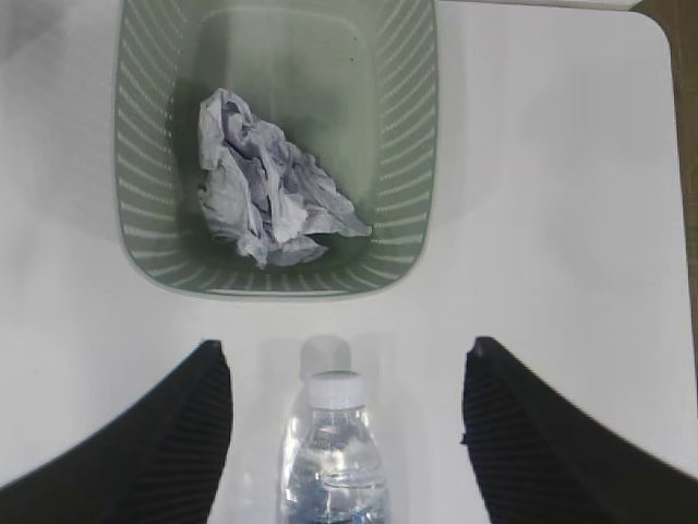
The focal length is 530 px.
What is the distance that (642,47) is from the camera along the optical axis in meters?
0.392

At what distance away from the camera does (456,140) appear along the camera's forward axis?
14.45 inches

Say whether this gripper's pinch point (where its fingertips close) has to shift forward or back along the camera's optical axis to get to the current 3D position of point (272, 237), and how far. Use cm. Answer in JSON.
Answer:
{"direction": "forward", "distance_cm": 18.3}

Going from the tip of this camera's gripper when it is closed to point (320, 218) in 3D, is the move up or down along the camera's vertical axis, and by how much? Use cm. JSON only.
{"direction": "up", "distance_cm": 3.8}

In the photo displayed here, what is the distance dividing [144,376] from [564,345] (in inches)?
10.71

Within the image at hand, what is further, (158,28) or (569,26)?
(569,26)

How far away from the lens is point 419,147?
0.298m

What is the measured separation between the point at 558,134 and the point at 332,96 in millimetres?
161

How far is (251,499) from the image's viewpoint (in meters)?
0.328

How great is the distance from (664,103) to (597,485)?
1.321ft

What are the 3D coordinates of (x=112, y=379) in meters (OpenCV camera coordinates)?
(-0.142, 0.083, 0.322)

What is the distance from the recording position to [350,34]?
1.181ft

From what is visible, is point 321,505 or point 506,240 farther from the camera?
point 506,240

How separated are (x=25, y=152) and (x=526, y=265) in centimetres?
32.6

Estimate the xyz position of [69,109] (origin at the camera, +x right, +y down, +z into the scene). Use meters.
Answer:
(-0.173, -0.080, 0.331)

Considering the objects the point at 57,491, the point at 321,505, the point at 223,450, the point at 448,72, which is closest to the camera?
the point at 57,491

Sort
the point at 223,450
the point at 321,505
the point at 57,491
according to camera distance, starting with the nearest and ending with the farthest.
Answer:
the point at 57,491 < the point at 223,450 < the point at 321,505

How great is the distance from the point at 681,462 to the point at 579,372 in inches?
3.78

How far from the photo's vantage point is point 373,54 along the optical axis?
35.9 centimetres

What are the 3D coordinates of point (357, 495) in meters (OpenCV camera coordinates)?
(0.003, 0.136, 0.288)

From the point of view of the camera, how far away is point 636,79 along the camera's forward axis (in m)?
0.389

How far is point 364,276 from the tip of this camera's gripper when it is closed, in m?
0.184

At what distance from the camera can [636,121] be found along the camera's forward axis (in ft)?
1.267

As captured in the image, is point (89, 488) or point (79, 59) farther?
point (79, 59)

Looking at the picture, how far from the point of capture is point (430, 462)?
0.345 m

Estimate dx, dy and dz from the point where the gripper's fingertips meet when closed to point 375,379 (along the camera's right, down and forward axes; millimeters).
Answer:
(17, 64, 224)

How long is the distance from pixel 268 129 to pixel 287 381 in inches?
6.16
